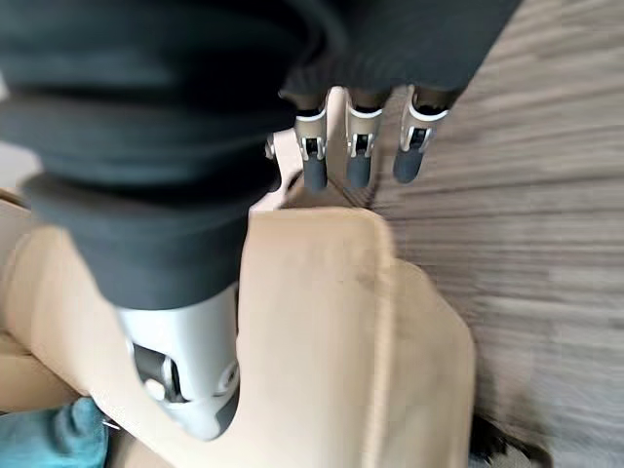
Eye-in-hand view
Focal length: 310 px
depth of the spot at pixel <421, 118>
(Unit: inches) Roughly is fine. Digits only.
5
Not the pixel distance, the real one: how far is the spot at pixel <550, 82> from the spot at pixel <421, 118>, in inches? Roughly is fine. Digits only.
29
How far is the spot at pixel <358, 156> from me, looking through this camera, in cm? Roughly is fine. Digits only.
17
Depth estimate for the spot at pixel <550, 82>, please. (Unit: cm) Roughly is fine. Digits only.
64
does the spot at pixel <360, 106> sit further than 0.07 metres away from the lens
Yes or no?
Yes.
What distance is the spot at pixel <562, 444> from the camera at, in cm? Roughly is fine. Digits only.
45
